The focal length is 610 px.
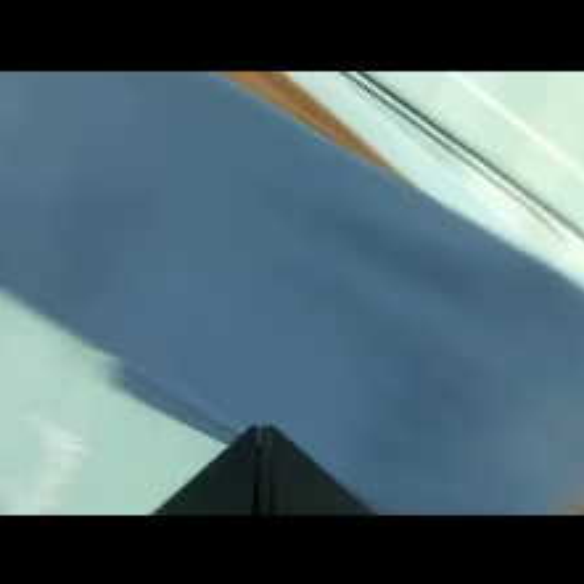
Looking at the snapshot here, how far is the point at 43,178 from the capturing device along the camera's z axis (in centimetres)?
38.0

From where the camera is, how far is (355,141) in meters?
0.376

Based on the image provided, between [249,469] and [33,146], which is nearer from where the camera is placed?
[249,469]

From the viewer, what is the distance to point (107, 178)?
37.7cm

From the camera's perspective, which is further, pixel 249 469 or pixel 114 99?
pixel 114 99

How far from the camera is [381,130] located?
374 millimetres

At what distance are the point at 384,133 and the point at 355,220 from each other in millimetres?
55

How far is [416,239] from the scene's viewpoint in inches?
14.60

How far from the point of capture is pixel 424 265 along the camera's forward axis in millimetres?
373

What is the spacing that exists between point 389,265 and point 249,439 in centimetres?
21.9

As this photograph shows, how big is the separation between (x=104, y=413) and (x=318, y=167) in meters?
0.234

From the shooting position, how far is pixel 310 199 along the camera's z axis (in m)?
0.372

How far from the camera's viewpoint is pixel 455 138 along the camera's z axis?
0.374 meters

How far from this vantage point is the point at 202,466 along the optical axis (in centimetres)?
44.4

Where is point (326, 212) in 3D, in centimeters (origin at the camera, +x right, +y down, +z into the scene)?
(2.1, -4.8, 37.3)

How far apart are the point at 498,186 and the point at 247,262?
15.9cm

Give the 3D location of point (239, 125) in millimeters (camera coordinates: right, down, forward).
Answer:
(-32, -99, 367)

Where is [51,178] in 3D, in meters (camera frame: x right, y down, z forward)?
(-0.152, -0.072, 0.379)

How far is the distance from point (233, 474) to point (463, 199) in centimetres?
28.2

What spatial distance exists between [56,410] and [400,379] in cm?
25.0

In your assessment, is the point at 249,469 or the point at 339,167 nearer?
the point at 249,469
